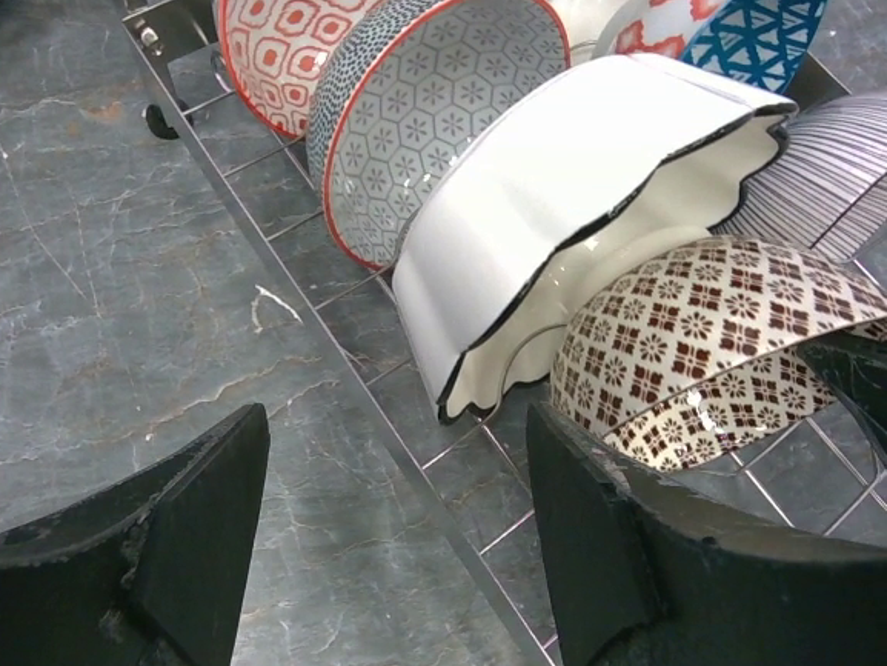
With respect to the gripper, is the white bowl at pixel x=580, y=203 located on the left or on the right?

right

Does the TCP fall short of the white bowl at pixel x=580, y=203 after 7 centimeters along its heading? Reply YES or NO.

NO

With respect to the gripper, is the brown bowl at pixel x=718, y=349 located on the left or on the right?

right

Looking down the gripper's axis, how far ahead of the tips is the brown bowl at pixel x=718, y=349 in cm? Digits only.

1.2

